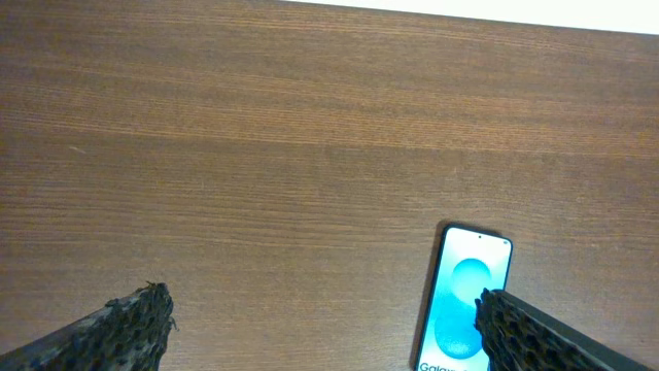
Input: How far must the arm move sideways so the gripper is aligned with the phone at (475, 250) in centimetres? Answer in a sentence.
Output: For the fingers to line up with the phone at (475, 250), the hand should shift 15.1cm right.
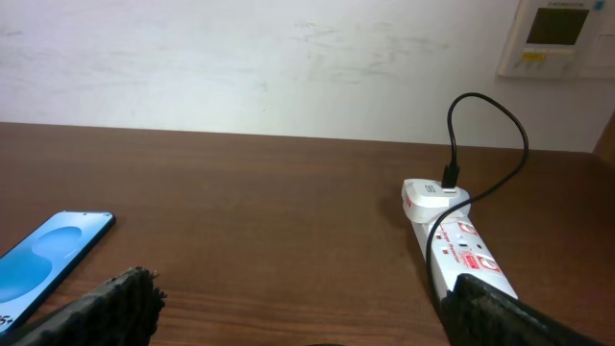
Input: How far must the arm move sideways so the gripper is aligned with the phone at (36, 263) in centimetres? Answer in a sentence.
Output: For the fingers to line up with the phone at (36, 263), the hand should shift 26.5cm left.
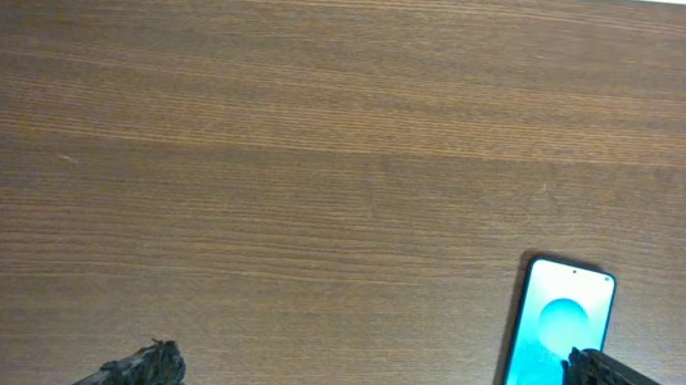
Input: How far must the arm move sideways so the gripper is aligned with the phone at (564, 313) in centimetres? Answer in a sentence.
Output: For the fingers to line up with the phone at (564, 313), the hand should shift 15.2cm right.
